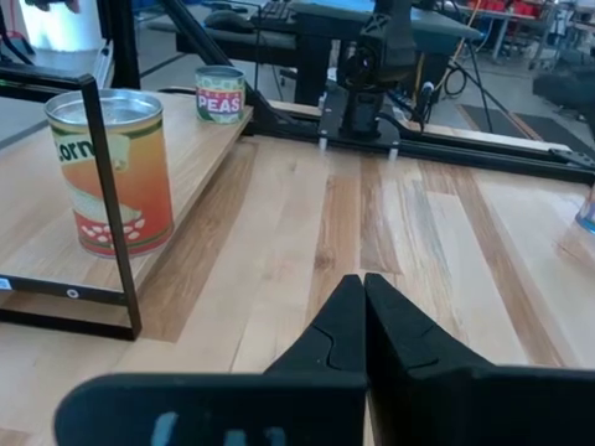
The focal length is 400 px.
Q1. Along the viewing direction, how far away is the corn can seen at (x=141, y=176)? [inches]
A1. 10.4

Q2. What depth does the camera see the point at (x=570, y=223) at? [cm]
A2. 49.0

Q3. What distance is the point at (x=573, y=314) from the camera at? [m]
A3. 0.350

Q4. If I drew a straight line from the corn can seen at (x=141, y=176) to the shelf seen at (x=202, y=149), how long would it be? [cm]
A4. 19.5

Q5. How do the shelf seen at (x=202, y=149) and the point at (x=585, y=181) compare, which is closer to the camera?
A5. shelf seen at (x=202, y=149)

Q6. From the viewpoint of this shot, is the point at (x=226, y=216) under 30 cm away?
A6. no

